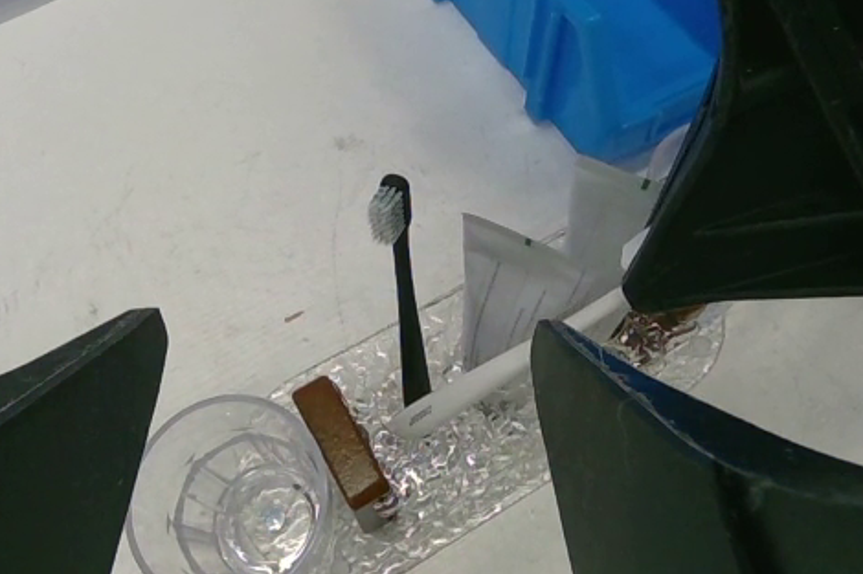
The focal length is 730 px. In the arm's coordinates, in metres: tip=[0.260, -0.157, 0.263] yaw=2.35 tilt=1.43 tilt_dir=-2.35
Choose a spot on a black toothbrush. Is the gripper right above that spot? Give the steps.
Black toothbrush: pixel (392, 213)
Going straight down, the gripper lands at: (393, 538)
Gap right in the image ~ 0.008 m
Gap up in the image ~ 0.069 m
Image right, in the arm's axes = (cos(yaw), sin(yaw)) = (cos(2.35), sin(2.35)) = (-0.703, 0.711)
Image up, in the arm's axes = (-sin(yaw), cos(yaw)) = (-0.711, -0.703)
Move = gap right * image right + gap up * image up = 0.008 * (-0.703, 0.711) + 0.069 * (-0.711, -0.703) = (-0.055, -0.043) m
Target = tip + move = (0.260, -0.157) + (-0.055, -0.043) = (0.205, -0.200) m
Length of the move = sqrt((-0.055)**2 + (-0.043)**2) = 0.070 m
Lined up (within 0.02 m)? 0.070 >= 0.02, so no
